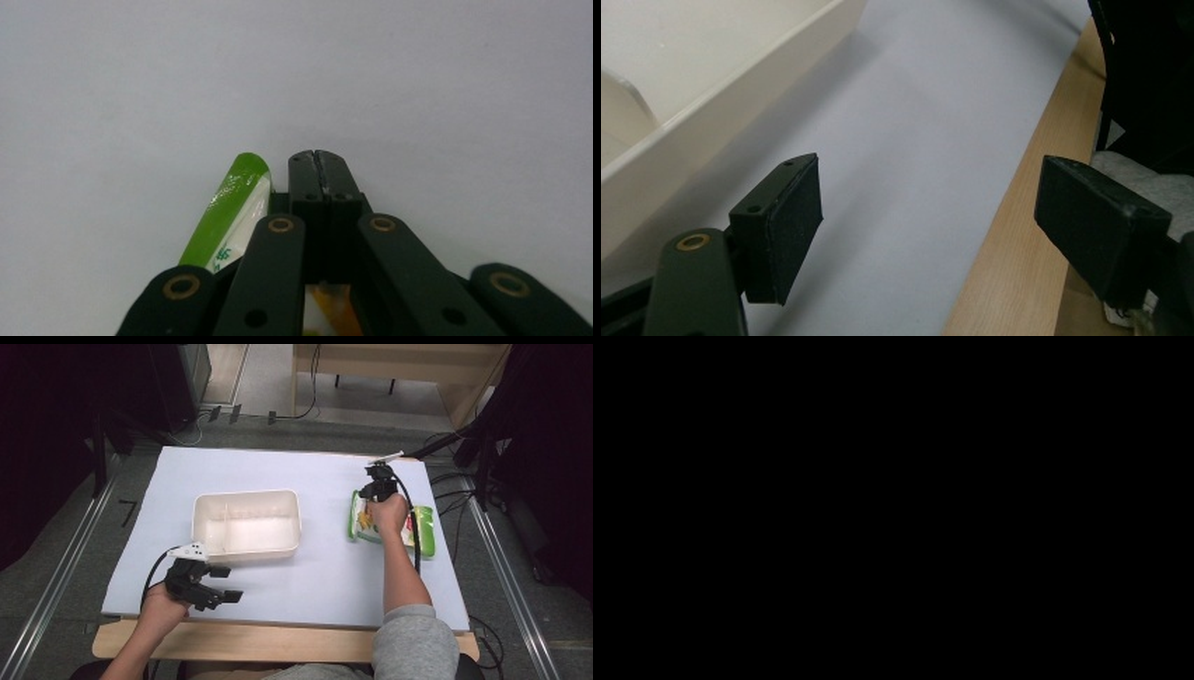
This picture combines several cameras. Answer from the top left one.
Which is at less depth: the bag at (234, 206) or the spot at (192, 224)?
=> The bag at (234, 206), by the look of it.
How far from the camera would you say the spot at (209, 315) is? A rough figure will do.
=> I'd say 5 cm.
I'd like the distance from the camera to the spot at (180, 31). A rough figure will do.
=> Depth: 14 cm.
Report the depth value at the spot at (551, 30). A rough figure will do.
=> It's 11 cm away.
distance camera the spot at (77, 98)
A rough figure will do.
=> I'd estimate 14 cm.
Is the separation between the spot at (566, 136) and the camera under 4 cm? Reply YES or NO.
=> NO.
